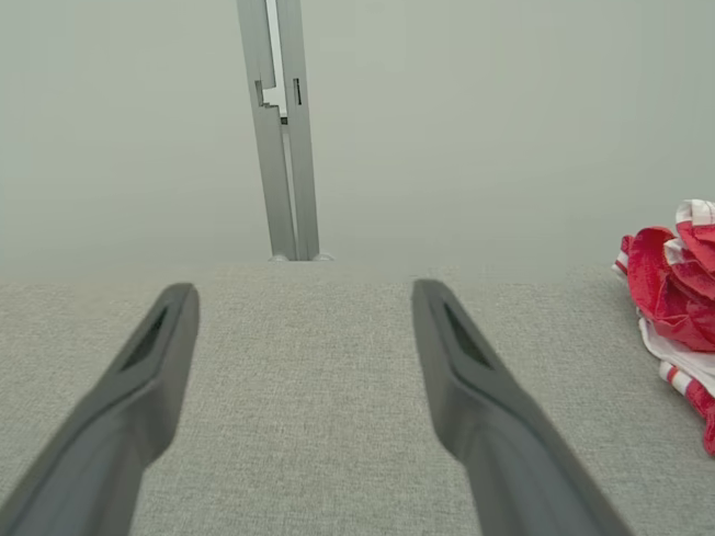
[request] Depth estimate for the point at (x=36, y=156), please.
[reply] 31.5 inches
[request] What's the z-distance of the point at (x=18, y=296) from the camera?
[reply] 18.5 inches
[request] what's the real distance the point at (x=36, y=156) to the point at (x=38, y=353)
[reply] 22.2 inches
[request] Depth reading at the point at (x=235, y=421)?
[reply] 12.1 inches
[request] What is the Euclidean distance between the point at (x=18, y=296) and the point at (x=451, y=527)?
[reply] 16.9 inches
[request] dist the point at (x=501, y=158) to the point at (x=258, y=29)?
[reply] 14.5 inches
[request] Pick the farther one: the point at (x=451, y=527) or the point at (x=501, y=158).
[reply] the point at (x=501, y=158)
